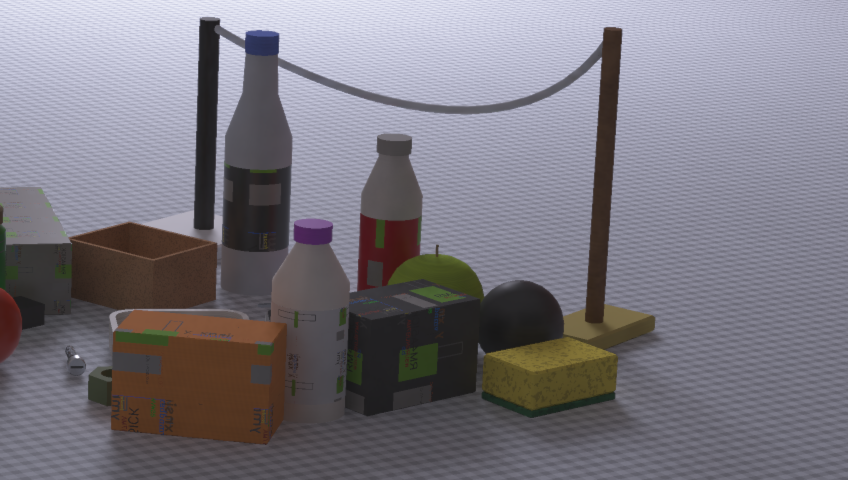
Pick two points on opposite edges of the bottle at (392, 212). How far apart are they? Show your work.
Physical span ≈ 5.2 cm
Opposite edges: (360, 211), (421, 213)
Span in the image = √((421 - 360)² + (213 - 211)²) = 61 px
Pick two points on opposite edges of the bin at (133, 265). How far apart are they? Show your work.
Physical span ≈ 12.5 cm
Opposite edges: (72, 266), (216, 264)
Span in the image = √((216 - 72)² + (266 - 264)²) = 144 px
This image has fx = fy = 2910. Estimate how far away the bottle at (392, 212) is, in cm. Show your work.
Distance from the camera = focal length · physical span / span in the image = 2910 · 5.2 / 61 = 248.1 cm
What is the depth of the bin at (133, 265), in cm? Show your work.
Distance from the camera = focal length · physical span / span in the image = 2910 · 12.5 / 144 = 252.6 cm
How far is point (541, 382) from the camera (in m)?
2.281
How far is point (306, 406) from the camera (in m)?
2.242
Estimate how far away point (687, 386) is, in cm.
238.5
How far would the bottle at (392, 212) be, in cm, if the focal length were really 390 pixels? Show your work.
Distance from the camera = focal length · physical span / span in the image = 390 · 5.2 / 61 = 33.2 cm
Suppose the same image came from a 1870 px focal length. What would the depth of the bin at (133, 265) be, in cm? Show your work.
Distance from the camera = focal length · physical span / span in the image = 1870 · 12.5 / 144 = 162.3 cm
